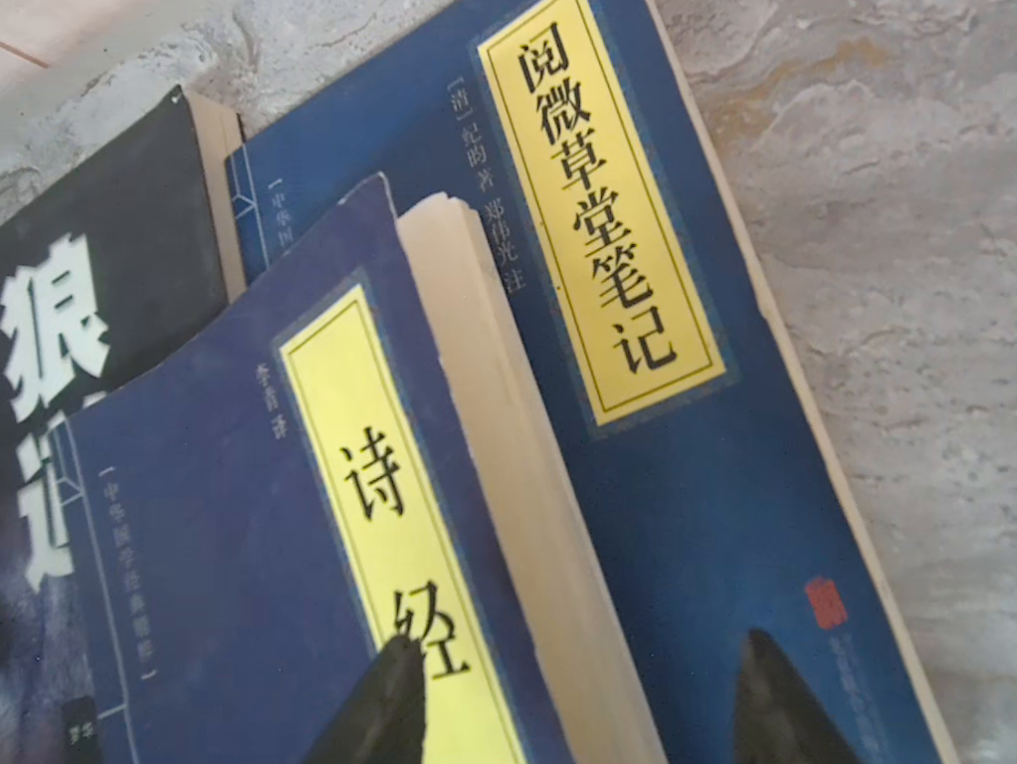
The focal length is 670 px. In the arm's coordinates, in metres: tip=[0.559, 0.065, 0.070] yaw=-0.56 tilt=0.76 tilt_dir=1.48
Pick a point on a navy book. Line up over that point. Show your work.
Navy book: pixel (524, 107)
Where the gripper would land: (663, 613)
Offset right in the picture ≈ -0.032 m
Offset up in the picture ≈ 0.102 m
Picture right, in the arm's axes = (cos(yaw), sin(yaw)) = (cos(-0.56), sin(-0.56)) = (0.847, -0.531)
Picture up, in the arm's axes = (-sin(yaw), cos(yaw)) = (0.531, 0.847)
Move = offset right * picture right + offset up * picture up = -0.032 * (0.847, -0.531) + 0.102 * (0.531, 0.847) = (0.027, 0.103) m
New position = tip + move = (0.559, 0.065) + (0.027, 0.103) = (0.586, 0.168) m
Distance to move = sqrt(0.027^2 + 0.103^2) = 0.106 m
Lined up before moving (within 0.02 m)? 0.106 >= 0.02, so no
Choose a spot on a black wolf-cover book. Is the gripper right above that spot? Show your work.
Black wolf-cover book: pixel (87, 289)
Where the gripper would land: (663, 613)
Offset right in the picture ≈ -0.183 m
Offset up in the picture ≈ 0.071 m
Picture right, in the arm's axes = (cos(yaw), sin(yaw)) = (cos(-0.56), sin(-0.56)) = (0.847, -0.531)
Picture up, in the arm's axes = (-sin(yaw), cos(yaw)) = (0.531, 0.847)
Move = offset right * picture right + offset up * picture up = -0.183 * (0.847, -0.531) + 0.071 * (0.531, 0.847) = (-0.117, 0.157) m
New position = tip + move = (0.559, 0.065) + (-0.117, 0.157) = (0.442, 0.222) m
Distance to move = sqrt((-0.117)^2 + 0.157^2) = 0.196 m
Lined up (within 0.02 m)? 0.196 >= 0.02, so no
